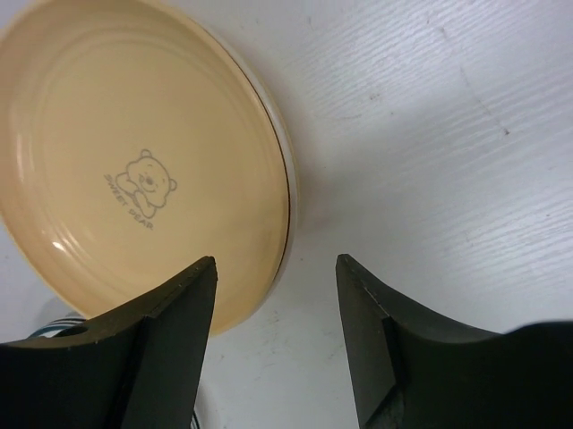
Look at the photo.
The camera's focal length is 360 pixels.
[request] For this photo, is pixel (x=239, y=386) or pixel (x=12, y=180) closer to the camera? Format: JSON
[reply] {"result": "pixel (x=12, y=180)"}
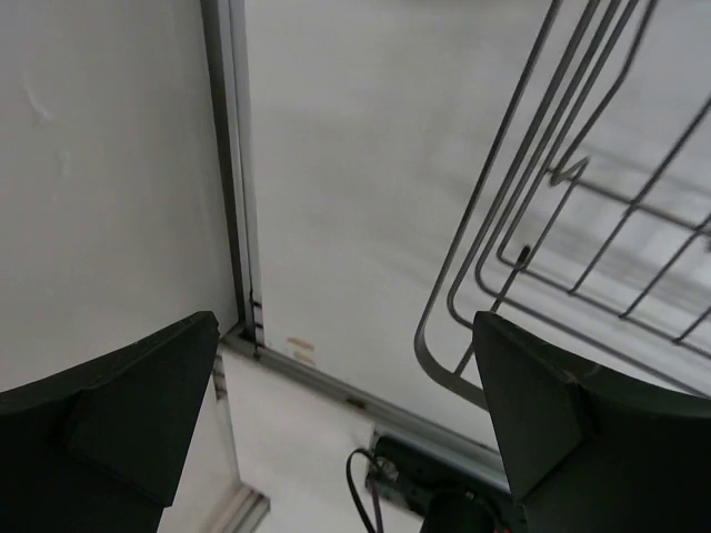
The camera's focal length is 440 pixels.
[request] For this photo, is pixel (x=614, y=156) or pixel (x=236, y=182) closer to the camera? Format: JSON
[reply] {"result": "pixel (x=614, y=156)"}
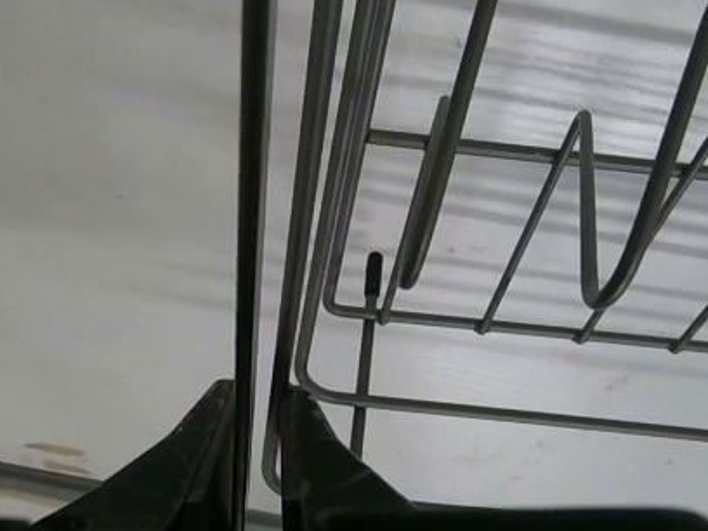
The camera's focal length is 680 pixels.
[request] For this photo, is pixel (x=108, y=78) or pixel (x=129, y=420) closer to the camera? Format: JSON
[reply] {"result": "pixel (x=108, y=78)"}
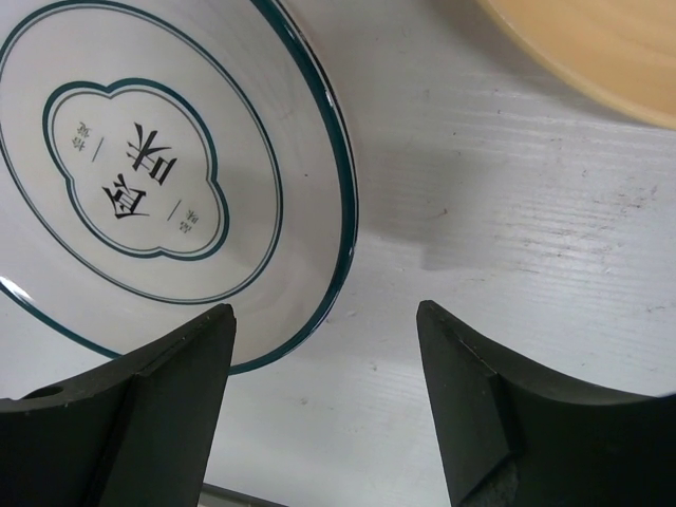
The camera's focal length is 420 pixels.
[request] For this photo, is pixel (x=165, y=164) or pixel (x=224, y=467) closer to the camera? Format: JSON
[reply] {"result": "pixel (x=165, y=164)"}
